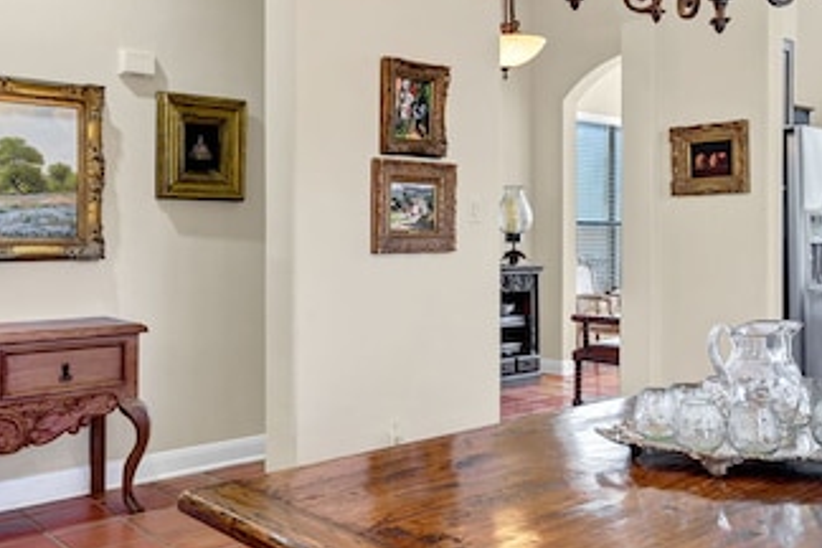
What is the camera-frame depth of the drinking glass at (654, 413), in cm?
181.0
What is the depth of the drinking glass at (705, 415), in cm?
169.1
